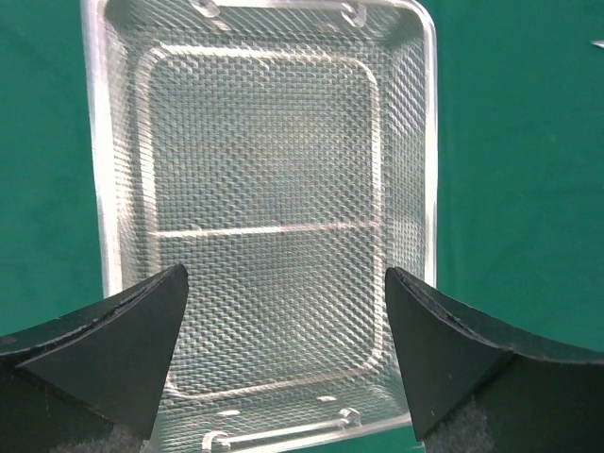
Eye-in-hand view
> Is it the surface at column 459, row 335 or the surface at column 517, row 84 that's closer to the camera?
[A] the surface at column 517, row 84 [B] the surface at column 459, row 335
[B] the surface at column 459, row 335
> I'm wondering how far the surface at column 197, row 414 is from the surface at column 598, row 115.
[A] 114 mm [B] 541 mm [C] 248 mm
[B] 541 mm
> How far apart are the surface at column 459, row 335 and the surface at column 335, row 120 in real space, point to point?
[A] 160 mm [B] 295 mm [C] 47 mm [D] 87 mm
[B] 295 mm
